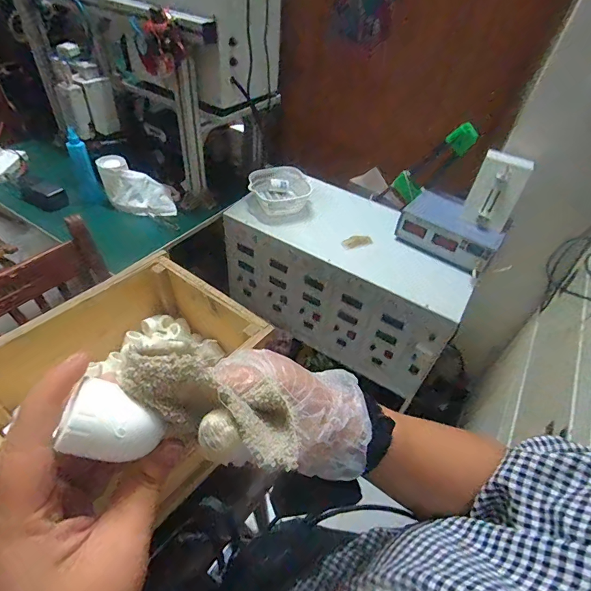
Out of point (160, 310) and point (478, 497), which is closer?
point (478, 497)

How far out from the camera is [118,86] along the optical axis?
1.121 meters

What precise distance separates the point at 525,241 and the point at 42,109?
1988 mm

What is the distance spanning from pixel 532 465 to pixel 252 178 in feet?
3.470

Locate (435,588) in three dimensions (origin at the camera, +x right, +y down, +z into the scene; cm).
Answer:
(8.4, 17.7, 22.9)

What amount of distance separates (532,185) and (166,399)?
3.961ft

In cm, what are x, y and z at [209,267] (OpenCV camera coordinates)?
(-28.2, -9.1, 125.6)

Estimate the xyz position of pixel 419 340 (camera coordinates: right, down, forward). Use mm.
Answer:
(331, 121, 1015)

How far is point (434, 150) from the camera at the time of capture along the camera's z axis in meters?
1.117

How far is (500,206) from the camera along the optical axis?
3.264ft

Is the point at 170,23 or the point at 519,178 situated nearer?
the point at 170,23

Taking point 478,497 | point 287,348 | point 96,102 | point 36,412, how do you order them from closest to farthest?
1. point 36,412
2. point 478,497
3. point 96,102
4. point 287,348

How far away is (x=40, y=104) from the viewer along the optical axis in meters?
1.684

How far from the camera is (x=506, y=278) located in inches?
44.85

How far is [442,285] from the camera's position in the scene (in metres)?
0.975

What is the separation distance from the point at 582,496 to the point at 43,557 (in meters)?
0.309

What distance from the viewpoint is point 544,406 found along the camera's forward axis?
1.174 meters

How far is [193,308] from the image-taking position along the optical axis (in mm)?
786

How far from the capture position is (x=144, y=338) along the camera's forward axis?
0.812m

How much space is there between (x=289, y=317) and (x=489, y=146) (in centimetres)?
76.1

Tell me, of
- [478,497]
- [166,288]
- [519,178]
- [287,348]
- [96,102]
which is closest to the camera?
[478,497]

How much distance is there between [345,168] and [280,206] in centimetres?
33.5

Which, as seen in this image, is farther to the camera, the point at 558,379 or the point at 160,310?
the point at 558,379
